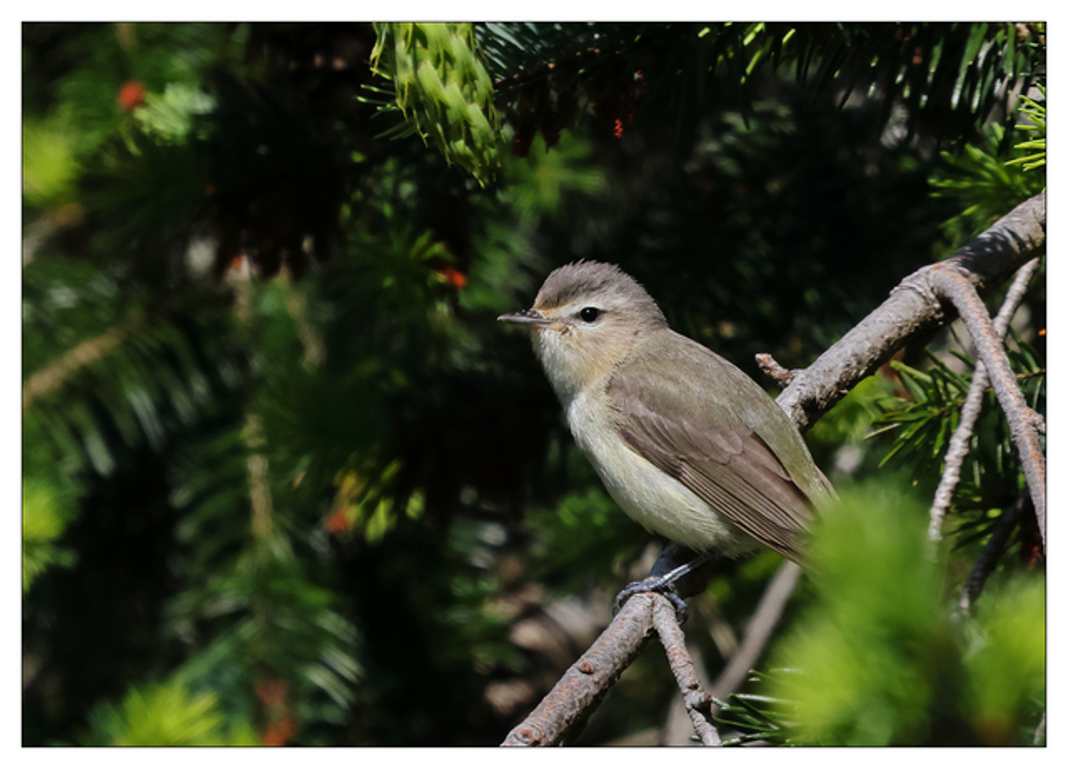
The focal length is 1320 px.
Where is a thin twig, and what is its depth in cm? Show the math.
Location: (975, 406)
Opposite edges: (928, 536), (1035, 259)
Apparent span = sqrt((1035 - 928)^2 + (536 - 259)^2) = 297 px
True span: about 6.8 cm
Distance from the camera = focal length * true span / apparent span = 1320 * 6.8 / 297 = 30.2 cm
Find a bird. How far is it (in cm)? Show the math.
Location: (671, 421)
Opposite edges: (541, 287), (801, 561)
Apparent span = sqrt((801 - 541)^2 + (561 - 287)^2) = 378 px
True span: about 10.6 cm
Distance from the camera = focal length * true span / apparent span = 1320 * 10.6 / 378 = 37.0 cm
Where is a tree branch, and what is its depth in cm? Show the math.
Location: (800, 409)
Opposite edges: (514, 744), (1030, 199)
Apparent span = sqrt((1030 - 514)^2 + (744 - 199)^2) = 751 px
True span: about 18.8 cm
Distance from the camera = focal length * true span / apparent span = 1320 * 18.8 / 751 = 33.0 cm
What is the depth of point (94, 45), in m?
0.396
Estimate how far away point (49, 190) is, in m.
0.398
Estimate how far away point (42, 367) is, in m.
0.393
